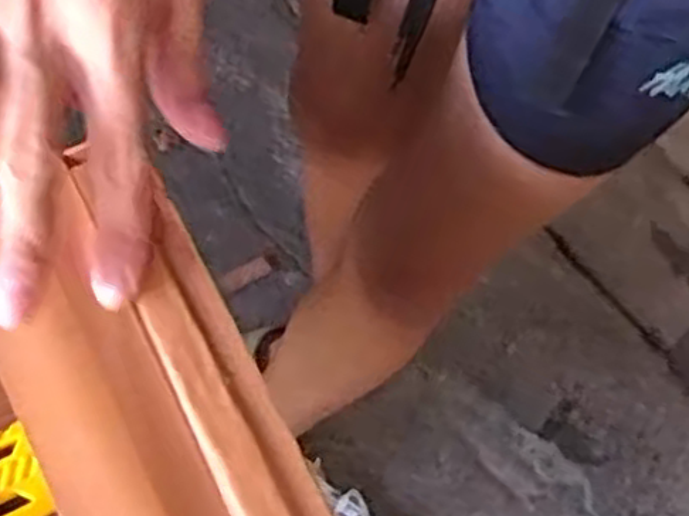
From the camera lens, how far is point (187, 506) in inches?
11.15

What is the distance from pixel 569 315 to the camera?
1224 mm

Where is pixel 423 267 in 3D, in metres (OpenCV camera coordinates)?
(0.051, 0.007, 0.646)

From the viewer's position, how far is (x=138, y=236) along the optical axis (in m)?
0.302

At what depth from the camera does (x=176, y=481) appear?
0.939ft

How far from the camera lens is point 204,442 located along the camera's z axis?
0.294 metres

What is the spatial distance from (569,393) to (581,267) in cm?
17.2

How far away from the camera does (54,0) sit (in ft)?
0.913

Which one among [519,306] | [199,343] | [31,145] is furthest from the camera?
[519,306]

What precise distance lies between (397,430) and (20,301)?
0.892m

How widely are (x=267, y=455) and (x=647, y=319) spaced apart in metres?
1.055

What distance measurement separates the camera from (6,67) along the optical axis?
0.277 metres

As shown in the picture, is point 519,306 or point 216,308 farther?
point 519,306

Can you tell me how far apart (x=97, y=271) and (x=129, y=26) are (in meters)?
0.077

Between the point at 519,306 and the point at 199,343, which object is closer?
the point at 199,343

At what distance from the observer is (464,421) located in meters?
1.139

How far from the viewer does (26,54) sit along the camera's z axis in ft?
0.908

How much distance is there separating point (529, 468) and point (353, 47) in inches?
26.52

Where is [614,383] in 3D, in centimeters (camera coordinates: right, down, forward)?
(33.2, 16.0, 121.0)

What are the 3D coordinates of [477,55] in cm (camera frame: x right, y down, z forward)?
(7.5, -11.7, 58.3)

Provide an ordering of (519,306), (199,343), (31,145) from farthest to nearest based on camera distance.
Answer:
(519,306)
(199,343)
(31,145)

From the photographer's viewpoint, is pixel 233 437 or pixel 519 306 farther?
pixel 519 306

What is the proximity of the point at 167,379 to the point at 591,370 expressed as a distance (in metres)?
0.984
